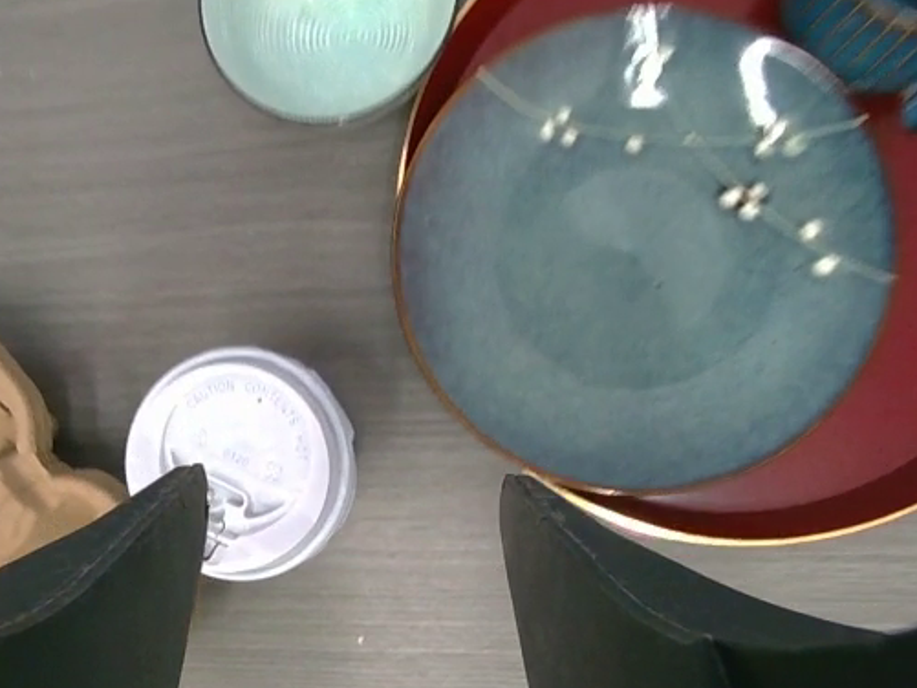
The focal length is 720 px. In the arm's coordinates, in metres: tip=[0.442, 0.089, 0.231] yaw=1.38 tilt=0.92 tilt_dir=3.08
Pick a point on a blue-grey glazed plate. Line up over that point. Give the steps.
Blue-grey glazed plate: pixel (645, 244)
Going straight down, the gripper lands at: (426, 457)
Offset right in the picture ≈ 0.102 m
Offset up in the picture ≈ 0.100 m
Picture right, in the arm's axes = (cos(yaw), sin(yaw)) = (cos(1.38), sin(1.38)) = (0.190, 0.982)
Picture up, in the arm's axes = (-sin(yaw), cos(yaw)) = (-0.982, 0.190)
Move = offset right × picture right + offset up × picture up = 0.102 × (0.190, 0.982) + 0.100 × (-0.982, 0.190) = (-0.079, 0.119) m
Target = tip + move = (0.442, 0.089) + (-0.079, 0.119) = (0.363, 0.208) m
Distance to move = √((-0.079)² + 0.119²) = 0.143 m
Lined up before the move (within 0.02 m)? 0.143 ≥ 0.02, so no
